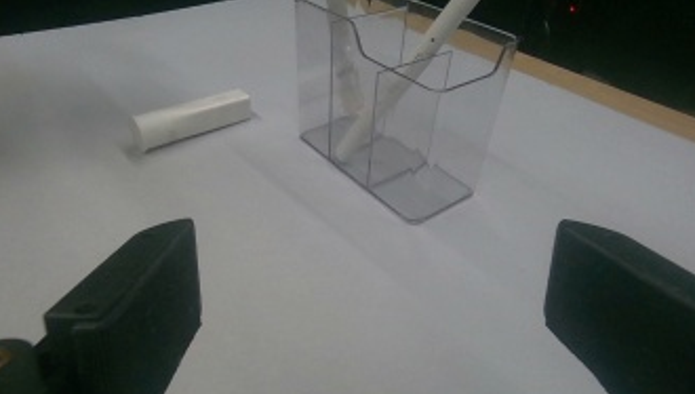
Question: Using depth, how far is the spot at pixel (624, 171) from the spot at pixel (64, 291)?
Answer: 36.6 cm.

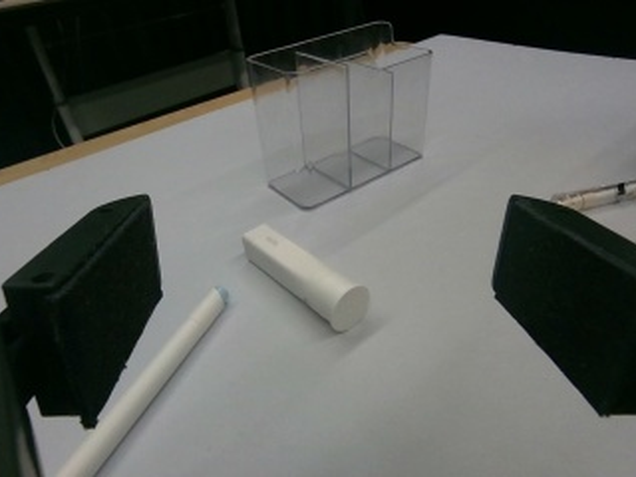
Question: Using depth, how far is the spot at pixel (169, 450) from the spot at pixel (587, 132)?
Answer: 41.2 cm.

